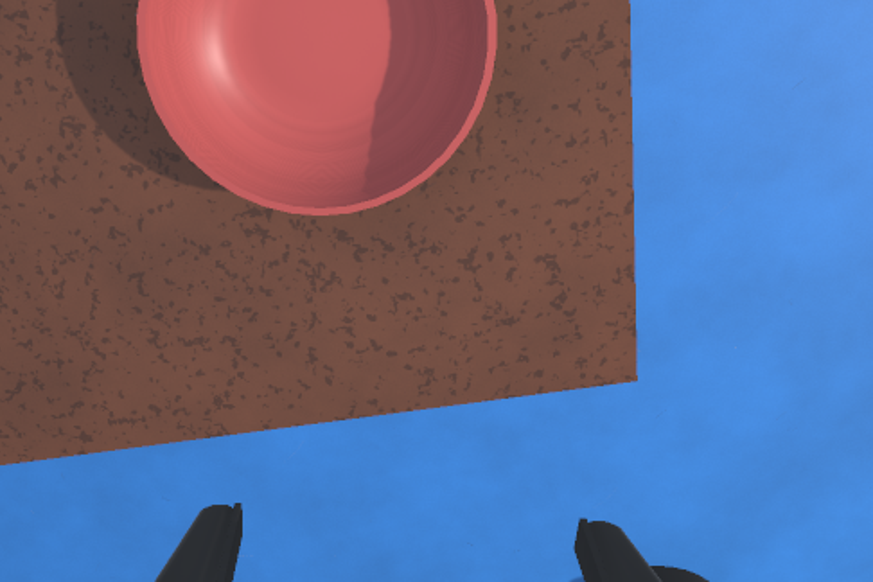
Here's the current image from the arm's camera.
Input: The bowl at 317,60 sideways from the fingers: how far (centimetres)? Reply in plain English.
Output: Just about 2.8 cm left.
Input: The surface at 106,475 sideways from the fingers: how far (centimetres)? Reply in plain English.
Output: Just about 13.9 cm left.
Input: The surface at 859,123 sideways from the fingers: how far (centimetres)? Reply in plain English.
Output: Just about 19.1 cm right.
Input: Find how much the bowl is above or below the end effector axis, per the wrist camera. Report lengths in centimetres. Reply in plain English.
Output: Offset is 4.5 cm up.
